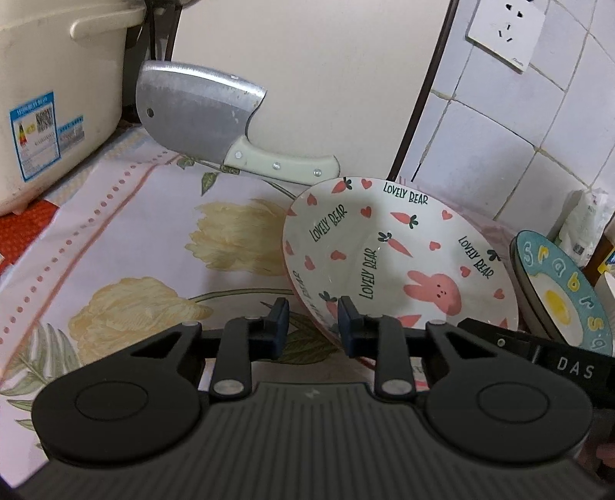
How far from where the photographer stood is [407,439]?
4.4 centimetres

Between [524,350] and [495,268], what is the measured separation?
11.8 cm

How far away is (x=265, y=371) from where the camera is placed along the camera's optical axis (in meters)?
0.147

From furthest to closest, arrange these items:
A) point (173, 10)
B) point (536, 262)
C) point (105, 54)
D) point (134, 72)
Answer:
point (536, 262) > point (134, 72) > point (173, 10) > point (105, 54)

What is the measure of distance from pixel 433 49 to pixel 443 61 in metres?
0.051

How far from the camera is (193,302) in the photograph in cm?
16.7

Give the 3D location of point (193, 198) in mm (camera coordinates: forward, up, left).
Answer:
(229, 33, 99)

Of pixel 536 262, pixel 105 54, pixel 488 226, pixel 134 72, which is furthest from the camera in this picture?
pixel 488 226

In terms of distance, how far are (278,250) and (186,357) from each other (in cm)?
14.7

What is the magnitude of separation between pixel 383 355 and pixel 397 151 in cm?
24.7

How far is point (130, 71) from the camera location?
0.820 feet

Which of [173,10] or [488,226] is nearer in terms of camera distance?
[173,10]

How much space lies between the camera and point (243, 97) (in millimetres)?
258

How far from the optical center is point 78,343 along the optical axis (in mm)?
120

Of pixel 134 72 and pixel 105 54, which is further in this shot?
pixel 134 72

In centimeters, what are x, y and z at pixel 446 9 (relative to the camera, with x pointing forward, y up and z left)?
(18.7, 22.1, -13.2)

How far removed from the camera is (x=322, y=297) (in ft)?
0.593

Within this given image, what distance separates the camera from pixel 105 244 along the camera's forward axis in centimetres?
17.3

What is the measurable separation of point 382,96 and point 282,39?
0.113m

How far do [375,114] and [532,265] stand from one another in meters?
0.262

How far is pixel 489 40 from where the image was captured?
214mm

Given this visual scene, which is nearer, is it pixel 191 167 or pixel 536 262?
pixel 191 167

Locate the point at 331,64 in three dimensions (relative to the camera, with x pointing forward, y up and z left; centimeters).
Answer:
(23.9, 16.5, -2.0)
